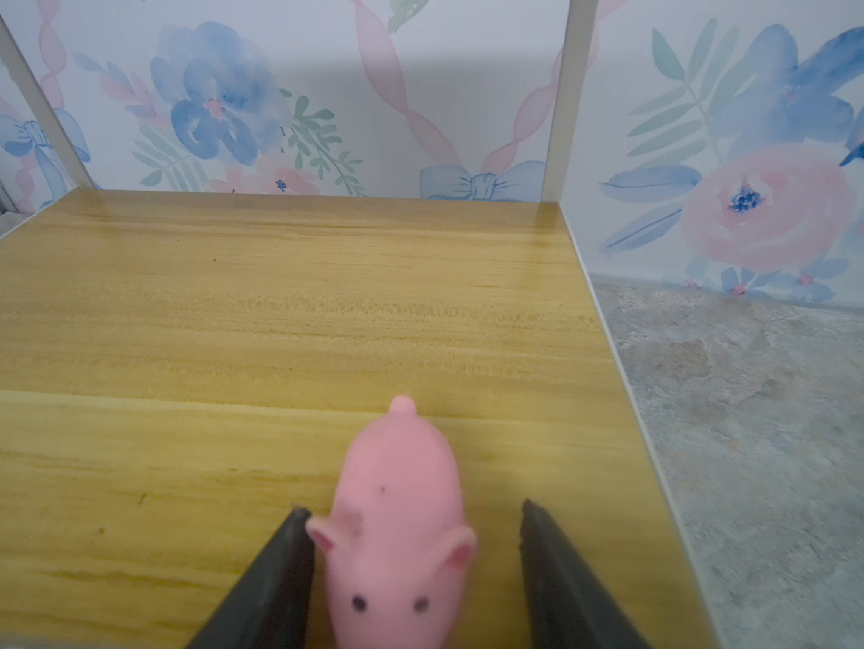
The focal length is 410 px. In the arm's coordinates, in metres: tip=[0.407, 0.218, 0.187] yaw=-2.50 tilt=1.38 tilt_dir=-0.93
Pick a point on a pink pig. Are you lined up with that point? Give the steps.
Pink pig: at (398, 526)
Going straight down, the gripper lands at: (412, 529)
Gap right in the picture ≈ -0.002 m
Gap up in the picture ≈ -0.006 m
Picture right, in the arm's axes = (cos(yaw), sin(yaw)) = (cos(-2.50), sin(-2.50)) = (-0.801, -0.598)
Picture up, in the arm's axes = (-sin(yaw), cos(yaw)) = (0.598, -0.801)
Move = gap right × picture right + gap up × picture up = -0.002 × (-0.801, -0.598) + (-0.006) × (0.598, -0.801) = (-0.002, 0.006) m
Target = tip + move = (0.407, 0.218) + (-0.002, 0.006) = (0.405, 0.224) m
Length of the move = √((-0.002)² + 0.006²) = 0.006 m
Lined up (within 0.02 m)? 0.006 < 0.02, so yes
